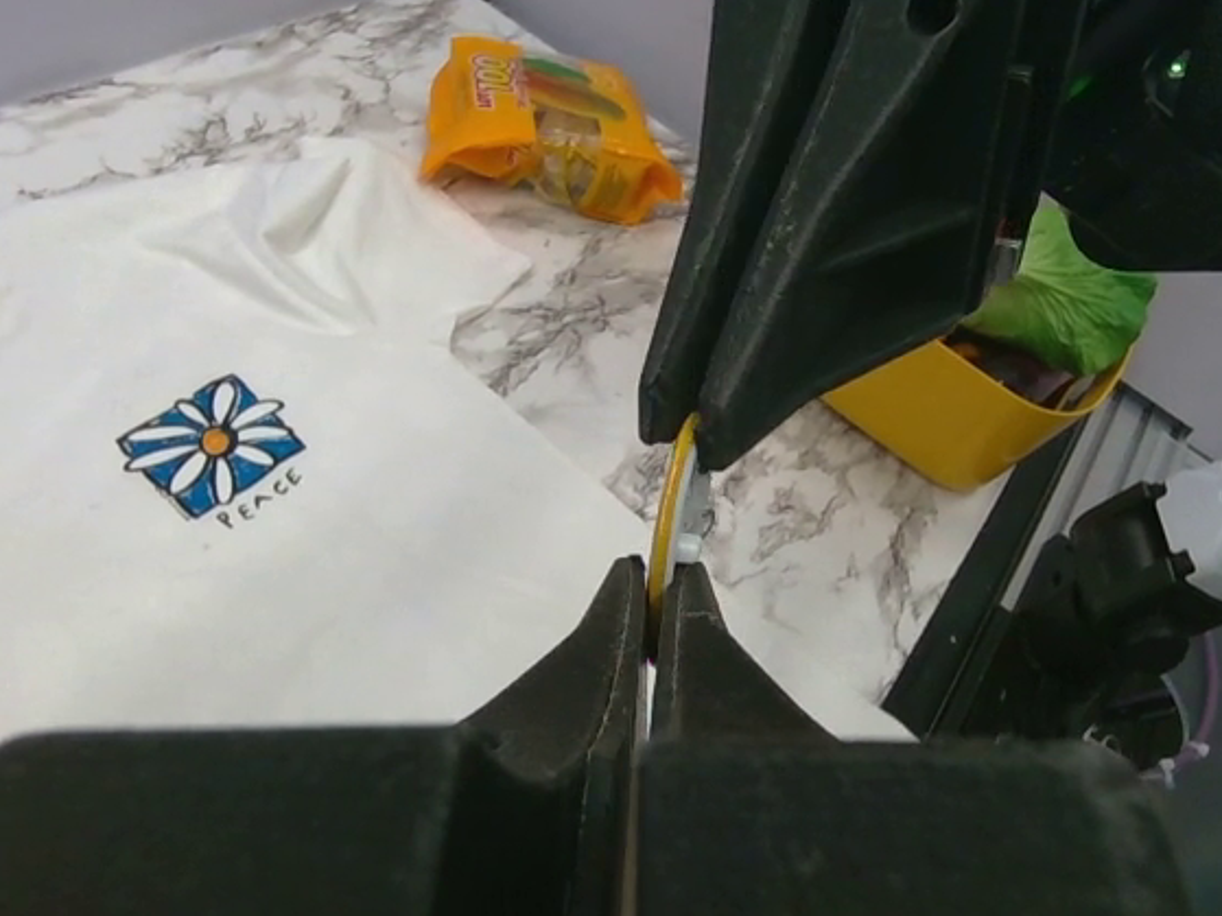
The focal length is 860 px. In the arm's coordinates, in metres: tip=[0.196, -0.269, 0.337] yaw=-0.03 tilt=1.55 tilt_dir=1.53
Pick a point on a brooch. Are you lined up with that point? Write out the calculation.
Brooch: pixel (674, 510)
Spot straight below the gripper: (662, 579)
Error right in the image: about -0.003 m
Error up in the image: about 0.001 m
Image right, in the arm's axes = (cos(yaw), sin(yaw)) = (cos(-0.03), sin(-0.03)) = (1.000, -0.030)
Image up, in the arm's axes = (-sin(yaw), cos(yaw)) = (0.030, 1.000)
Move = error right * image right + error up * image up = -0.003 * (1.000, -0.030) + 0.001 * (0.030, 1.000) = (-0.003, 0.001) m
Goal = tip + move = (0.196, -0.269) + (-0.003, 0.001) = (0.193, -0.268) m
Distance to move = sqrt((-0.003)^2 + 0.001^2) = 0.003 m
Lined up (within 0.02 m)? 0.003 < 0.02, so yes
